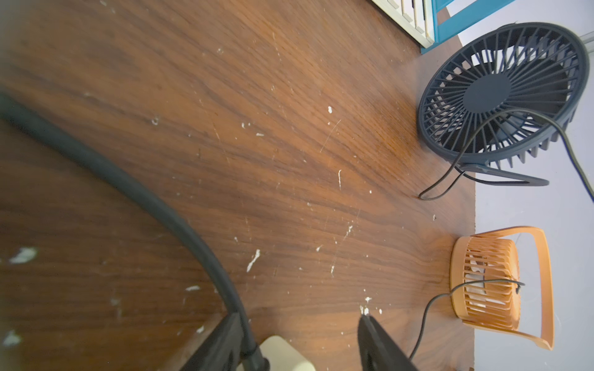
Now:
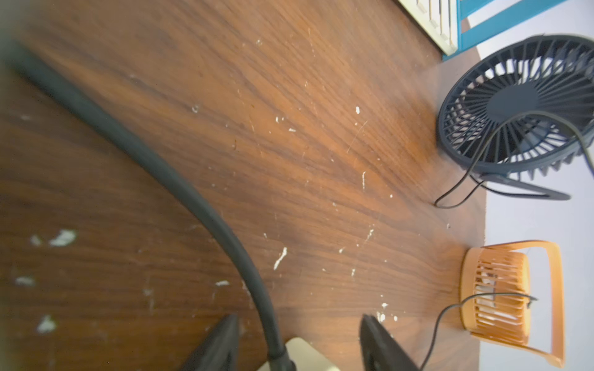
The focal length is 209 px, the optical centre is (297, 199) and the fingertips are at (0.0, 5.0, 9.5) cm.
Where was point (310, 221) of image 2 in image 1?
[283, 223]
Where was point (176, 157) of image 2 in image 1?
[137, 169]
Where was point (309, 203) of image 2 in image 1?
[282, 205]
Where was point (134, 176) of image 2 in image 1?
[96, 192]
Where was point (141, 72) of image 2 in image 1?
[96, 90]
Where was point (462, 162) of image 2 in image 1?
[443, 154]
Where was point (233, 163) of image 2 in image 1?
[198, 171]
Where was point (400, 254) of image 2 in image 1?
[383, 248]
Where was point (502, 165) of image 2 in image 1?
[481, 155]
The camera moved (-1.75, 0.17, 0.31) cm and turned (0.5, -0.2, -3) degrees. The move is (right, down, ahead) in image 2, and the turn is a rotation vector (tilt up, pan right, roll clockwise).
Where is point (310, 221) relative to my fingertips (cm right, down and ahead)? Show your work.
Match in image 1: (283, 223)
Lens distortion: small
Corrected for the turn = (283, 223) rotated by (-0.5, 0.2, 3) degrees = (282, 224)
Parallax in x = 282 − 310 = -28 px
Pixels from centre = 282 − 297 = -15 px
Depth = (focal length × move right − pixels from centre × move ahead) ÷ parallax = (209 × (-1.75) − (-15) × 0.31) ÷ (-28) = (-365.75 − (-4.65)) ÷ (-28) = -361.1 ÷ (-28) = 12.9 cm
Right of the camera = (x − centre x) × depth ÷ focal length = (310 − 297) × 12.9 ÷ 209 = 0.8 cm
Down from the camera = (y − centre y) × depth ÷ focal length = (221 − 199) × 12.9 ÷ 209 = 1.4 cm
From the fingertips = (right, down, depth) − fingertips = (0.8, 1.4, 12.9) − (0.0, 5.0, 9.5) = (0.8, -3.6, 3.4) cm
Between the fingers? no
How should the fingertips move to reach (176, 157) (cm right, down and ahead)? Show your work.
Match in image 1: (137, 169)
Lens distortion: small
Corrected for the turn = (137, 169) rotated by (-0.5, 0.2, 3) degrees = (140, 163)
Parallax in x = 140 − 176 = -36 px
Pixels from centre = 140 − 297 = -157 px
Depth = (focal length × move right − pixels from centre × move ahead) ÷ parallax = (209 × (-1.75) − (-157) × 0.31) ÷ (-36) = (-365.75 − (-48.67)) ÷ (-36) = -317.08 ÷ (-36) = 8.8 cm
Right of the camera = (x − centre x) × depth ÷ focal length = (176 − 297) × 8.8 ÷ 209 = -5.1 cm
Down from the camera = (y − centre y) × depth ÷ focal length = (157 − 199) × 8.8 ÷ 209 = -1.8 cm
From the fingertips = (right, down, depth) − fingertips = (-5.1, -1.8, 8.8) − (0.0, 5.0, 9.5) = (-5.1, -6.8, -0.7) cm
Between the fingers? no
